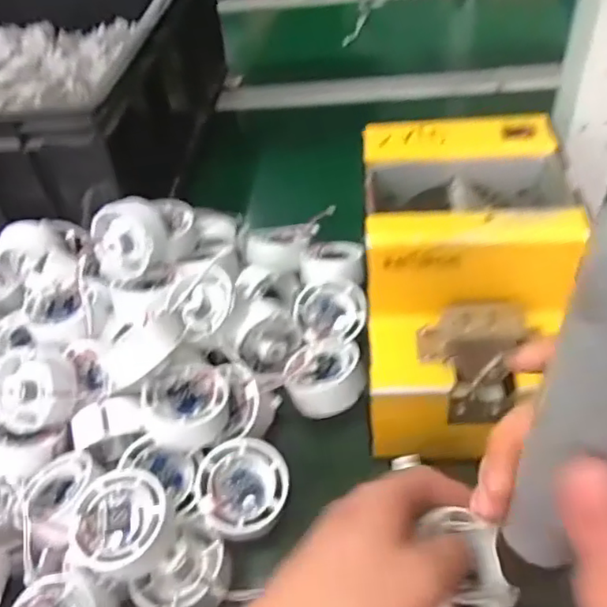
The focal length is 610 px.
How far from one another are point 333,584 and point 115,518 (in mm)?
139

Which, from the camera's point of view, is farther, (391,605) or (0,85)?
(0,85)

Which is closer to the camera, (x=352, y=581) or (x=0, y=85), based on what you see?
(x=352, y=581)

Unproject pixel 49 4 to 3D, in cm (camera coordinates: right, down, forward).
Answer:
(-37.0, -43.5, 89.5)

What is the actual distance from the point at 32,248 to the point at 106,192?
8.2 cm

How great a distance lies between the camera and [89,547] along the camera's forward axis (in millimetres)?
333

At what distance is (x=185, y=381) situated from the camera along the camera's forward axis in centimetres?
40.8

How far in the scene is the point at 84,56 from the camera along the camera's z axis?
30.53 inches

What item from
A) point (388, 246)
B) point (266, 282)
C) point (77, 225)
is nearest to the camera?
point (388, 246)

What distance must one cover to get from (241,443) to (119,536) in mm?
86

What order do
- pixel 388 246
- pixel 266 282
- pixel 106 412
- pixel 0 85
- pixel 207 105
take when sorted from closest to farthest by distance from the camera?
pixel 388 246 < pixel 106 412 < pixel 266 282 < pixel 0 85 < pixel 207 105

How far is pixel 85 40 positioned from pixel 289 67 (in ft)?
1.967

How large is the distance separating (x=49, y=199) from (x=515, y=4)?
86.4 cm

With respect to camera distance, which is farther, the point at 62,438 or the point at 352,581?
the point at 62,438

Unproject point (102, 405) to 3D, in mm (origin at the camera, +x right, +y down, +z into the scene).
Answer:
(-130, 66, 398)

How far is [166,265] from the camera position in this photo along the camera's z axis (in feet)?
1.631

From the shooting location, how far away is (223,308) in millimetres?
431

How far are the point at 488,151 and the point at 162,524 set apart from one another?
305 millimetres

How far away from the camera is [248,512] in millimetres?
362

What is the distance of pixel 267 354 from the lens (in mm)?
438

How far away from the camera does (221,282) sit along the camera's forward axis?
43.7cm

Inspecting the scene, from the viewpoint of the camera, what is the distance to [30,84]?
71.7 centimetres

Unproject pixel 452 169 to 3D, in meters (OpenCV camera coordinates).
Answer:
(0.099, -0.089, 0.408)
